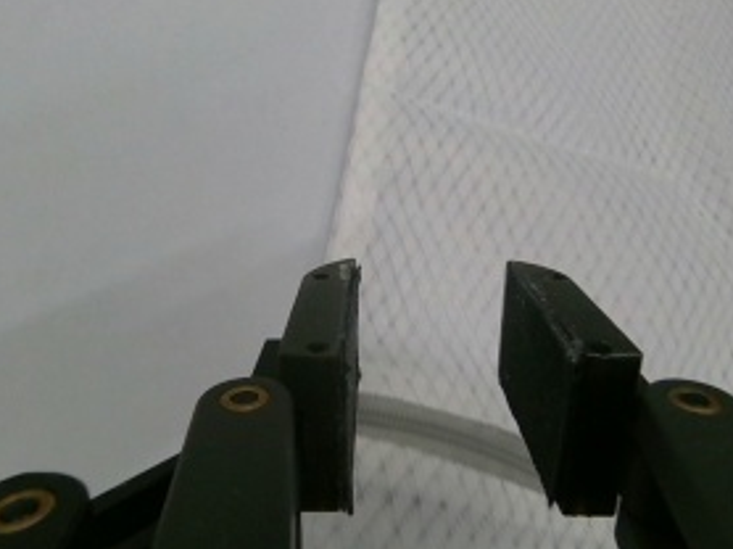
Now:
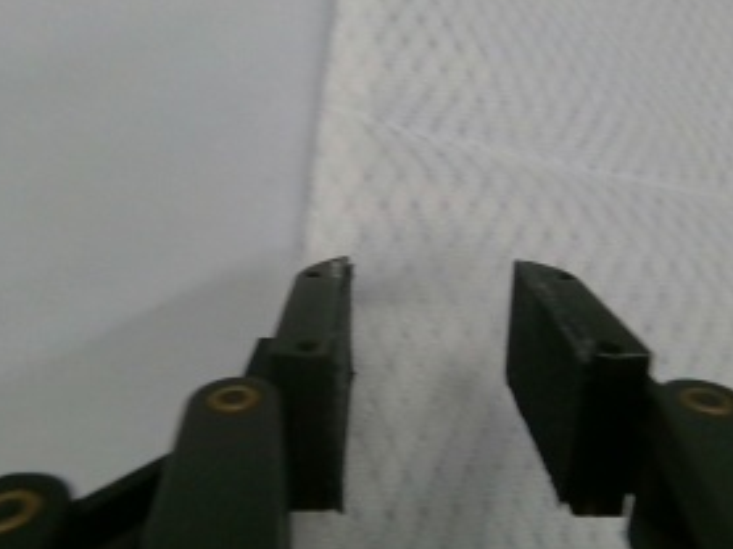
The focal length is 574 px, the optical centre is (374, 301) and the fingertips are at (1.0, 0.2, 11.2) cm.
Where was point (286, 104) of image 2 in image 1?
[330, 76]
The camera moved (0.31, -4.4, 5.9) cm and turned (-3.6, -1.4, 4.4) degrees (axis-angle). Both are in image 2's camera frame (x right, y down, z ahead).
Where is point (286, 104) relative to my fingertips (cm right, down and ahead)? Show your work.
Match in image 1: (330, 76)
Lens distortion: small
Without the rotation = (330, 76) rotated by (3.6, 1.4, -4.4) degrees = (324, 37)
Parallax in y = 37 - 104 = -67 px
Pixels from centre = 37 - 301 = -264 px
Depth = (focal length · move down - pixels from centre · move ahead) / parallax = (574 · (-4.4) - (-264) · 5.9) / (-67) = (-2525.6 - (-1557.6)) / (-67) = -968 / (-67) = 14.4 cm
Right of the camera = (x - centre x) · depth / focal length = (286 - 374) · 14.4 / 574 = -2.2 cm
Down from the camera = (y - centre y) · depth / focal length = (104 - 301) · 14.4 / 574 = -4.9 cm
Offset = (right, down, depth) - fingertips = (-2.2, -4.9, 14.4) - (1.0, 0.2, 11.2) = (-3.2, -5.1, 3.2) cm
Between the fingers? no
